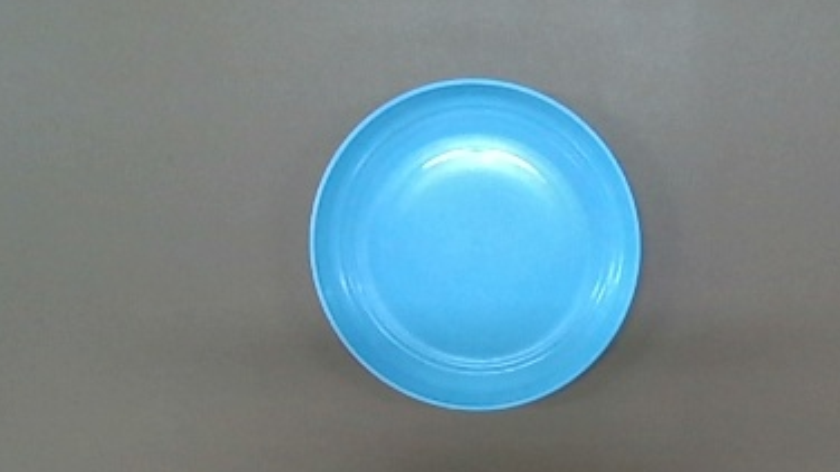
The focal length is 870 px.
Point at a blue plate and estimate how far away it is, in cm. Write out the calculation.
Position in the image: (476, 240)
Endpoints: (311, 243), (640, 243)
Span in pixels = 640 - 311 = 329 px
Physical span ≈ 19.7 cm
Depth = focal length * physical span / span in pixels = 870 * 19.7 / 329 = 52.1 cm
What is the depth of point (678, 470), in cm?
57.1
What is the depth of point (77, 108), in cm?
52.7
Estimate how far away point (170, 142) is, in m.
0.53
